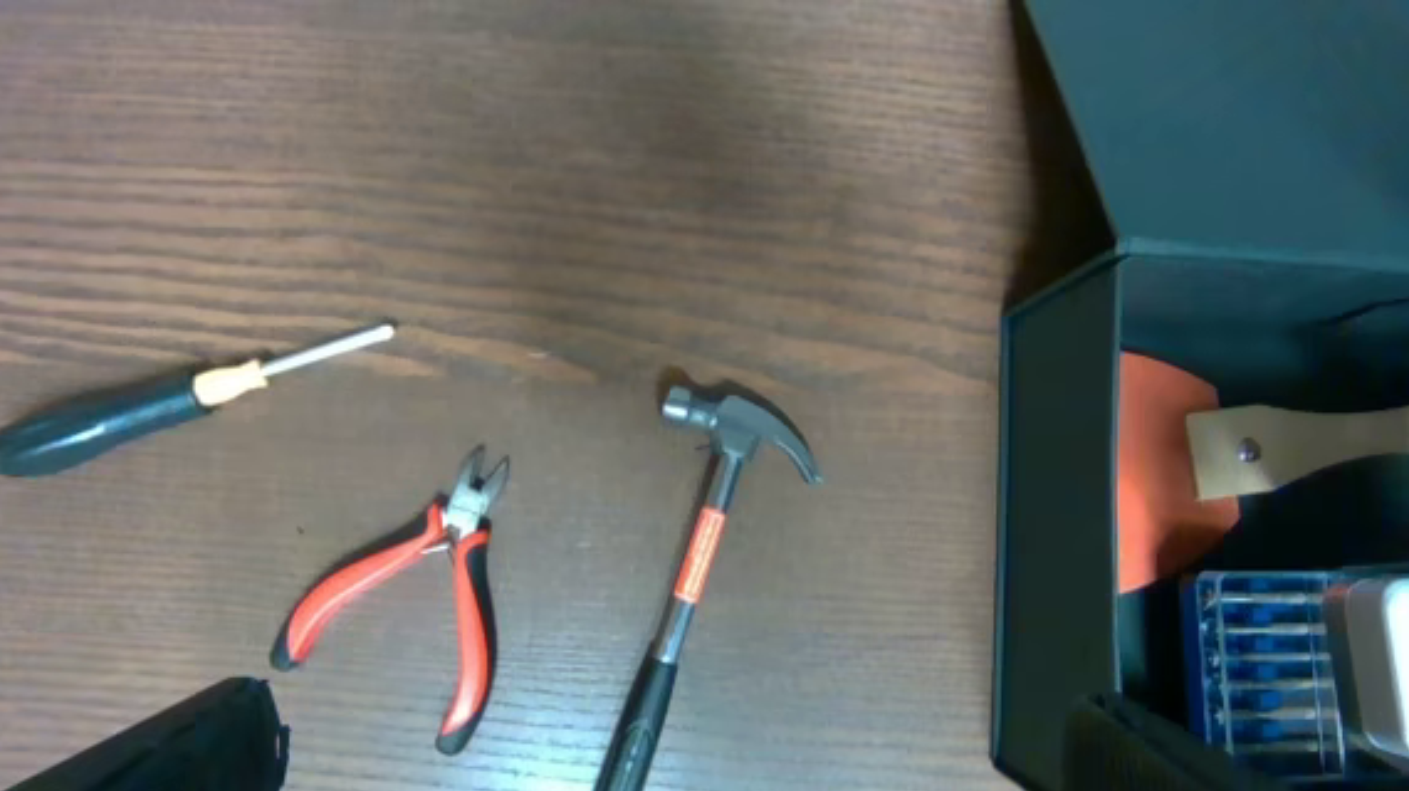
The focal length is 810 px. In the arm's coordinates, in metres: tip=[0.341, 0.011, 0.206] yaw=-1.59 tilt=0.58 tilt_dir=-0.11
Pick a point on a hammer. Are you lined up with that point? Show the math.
Hammer: pixel (737, 421)
Spot straight below the gripper: (640, 603)
Gap right in the image ≈ 0.036 m
Gap up in the image ≈ 0.070 m
Image right, in the arm's axes = (cos(yaw), sin(yaw)) = (cos(-1.59), sin(-1.59)) = (-0.019, -1.000)
Image up, in the arm's axes = (-sin(yaw), cos(yaw)) = (1.000, -0.019)
Move = gap right · image right + gap up · image up = 0.036 · (-0.019, -1.000) + 0.070 · (1.000, -0.019) = (0.069, -0.037) m
Target = tip + move = (0.341, 0.011) + (0.069, -0.037) = (0.410, -0.026) m
Distance to move = √(0.069² + (-0.037)²) = 0.078 m
Lined up (within 0.02 m)? 0.078 ≥ 0.02, so no
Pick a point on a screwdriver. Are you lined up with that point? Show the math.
Screwdriver: pixel (72, 431)
Spot straight below the gripper: (640, 603)
Gap right in the image ≈ -0.207 m
Gap up in the image ≈ 0.061 m
Image right, in the arm's axes = (cos(yaw), sin(yaw)) = (cos(-1.59), sin(-1.59)) = (-0.019, -1.000)
Image up, in the arm's axes = (-sin(yaw), cos(yaw)) = (1.000, -0.019)
Move = gap right · image right + gap up · image up = -0.207 · (-0.019, -1.000) + 0.061 · (1.000, -0.019) = (0.065, 0.206) m
Target = tip + move = (0.341, 0.011) + (0.065, 0.206) = (0.406, 0.217) m
Distance to move = √(0.065² + 0.206²) = 0.216 m
Lined up (within 0.02 m)? 0.216 ≥ 0.02, so no
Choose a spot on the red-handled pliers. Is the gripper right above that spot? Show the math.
Red-handled pliers: pixel (453, 522)
Spot straight below the gripper: (640, 603)
Gap right in the image ≈ -0.071 m
Gap up in the image ≈ 0.030 m
Image right, in the arm's axes = (cos(yaw), sin(yaw)) = (cos(-1.59), sin(-1.59)) = (-0.019, -1.000)
Image up, in the arm's axes = (-sin(yaw), cos(yaw)) = (1.000, -0.019)
Move = gap right · image right + gap up · image up = -0.071 · (-0.019, -1.000) + 0.030 · (1.000, -0.019) = (0.031, 0.070) m
Target = tip + move = (0.341, 0.011) + (0.031, 0.070) = (0.372, 0.081) m
Distance to move = √(0.031² + 0.070²) = 0.077 m
Lined up (within 0.02 m)? 0.077 ≥ 0.02, so no
